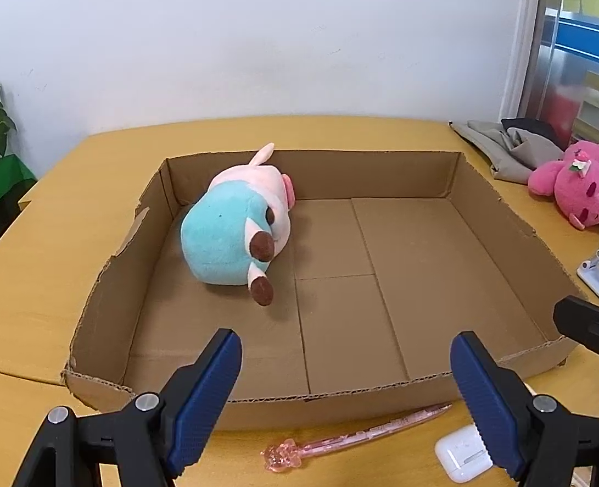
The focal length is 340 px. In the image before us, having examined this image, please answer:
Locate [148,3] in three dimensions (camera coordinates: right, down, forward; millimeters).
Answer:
(-420, -616, 650)

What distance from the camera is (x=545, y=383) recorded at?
0.800 feet

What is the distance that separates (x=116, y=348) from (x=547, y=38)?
1.263m

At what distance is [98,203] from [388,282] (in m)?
0.494

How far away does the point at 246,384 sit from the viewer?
0.264 metres

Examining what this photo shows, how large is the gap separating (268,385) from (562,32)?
118.9cm

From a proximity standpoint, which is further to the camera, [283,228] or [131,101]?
[131,101]

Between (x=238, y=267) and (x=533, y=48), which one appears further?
(x=533, y=48)

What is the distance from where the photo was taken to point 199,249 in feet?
0.990

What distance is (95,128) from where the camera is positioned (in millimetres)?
844

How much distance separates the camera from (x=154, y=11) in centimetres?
66.9

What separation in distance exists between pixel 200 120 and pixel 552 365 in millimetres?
928

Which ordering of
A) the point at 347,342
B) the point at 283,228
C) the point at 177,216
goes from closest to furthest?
1. the point at 347,342
2. the point at 283,228
3. the point at 177,216

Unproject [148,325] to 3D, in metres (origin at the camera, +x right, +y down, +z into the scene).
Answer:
(-0.154, 0.081, 0.309)

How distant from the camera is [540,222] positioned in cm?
47.3

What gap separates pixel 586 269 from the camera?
1.155ft

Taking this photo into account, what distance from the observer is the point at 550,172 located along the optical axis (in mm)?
514
